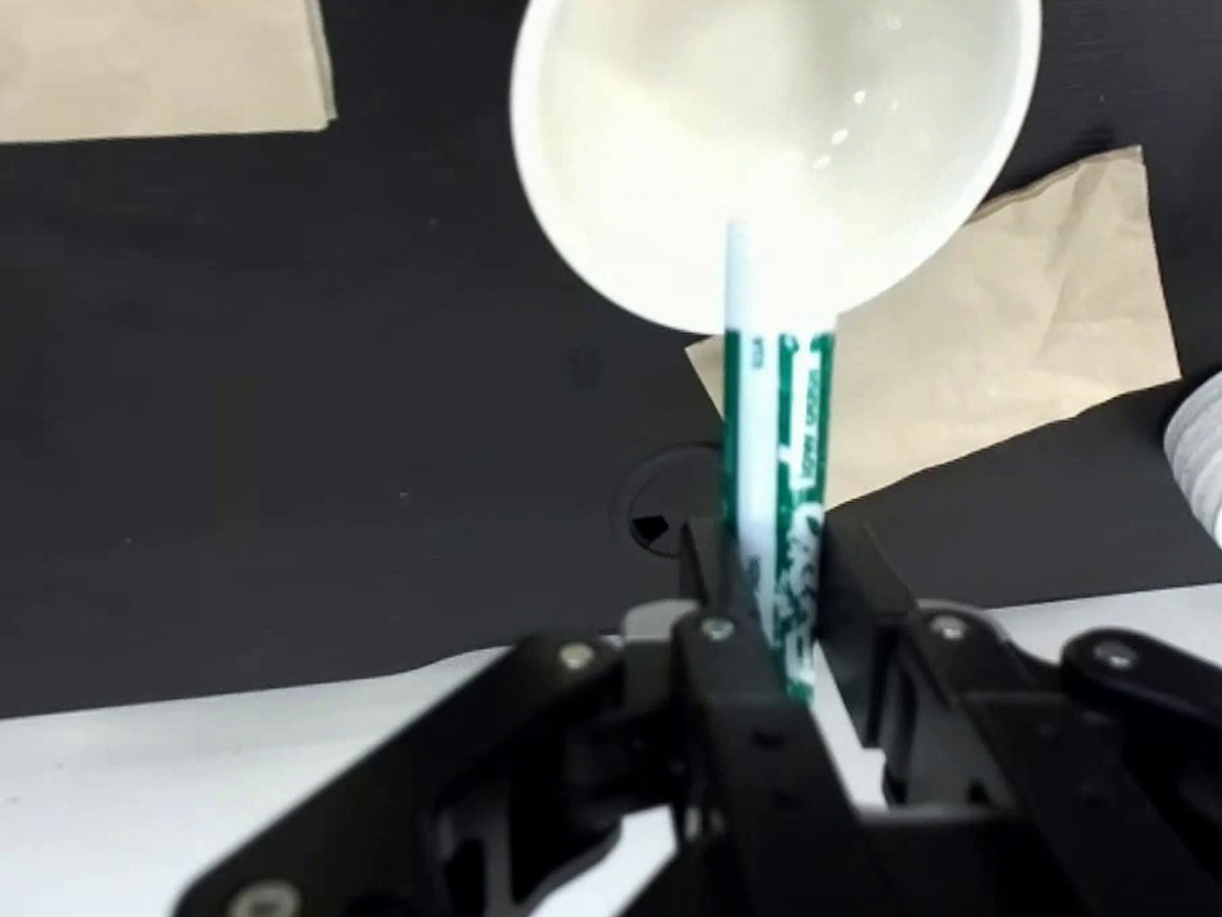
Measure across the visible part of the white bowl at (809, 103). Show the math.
True span ≈ 12.6 cm
Edges: (517, 160), (1005, 160)
Span in the image = 1005 − 517 = 488 px
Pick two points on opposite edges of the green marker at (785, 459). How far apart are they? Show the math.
True span ≈ 1.6 cm
Edges: (725, 459), (826, 460)
Span in the image = √((826 − 725)² + (460 − 459)²) = 101 px
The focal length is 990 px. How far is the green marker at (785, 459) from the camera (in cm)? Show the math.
Depth = focal length × true span / span in the image = 990 × 1.6 / 101 = 15.7 cm
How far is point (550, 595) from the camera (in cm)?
43.2
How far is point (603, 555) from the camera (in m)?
0.42
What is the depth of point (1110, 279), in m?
0.35
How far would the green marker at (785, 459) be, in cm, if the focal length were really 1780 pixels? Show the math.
Depth = focal length × true span / span in the image = 1780 × 1.6 / 101 = 28.2 cm
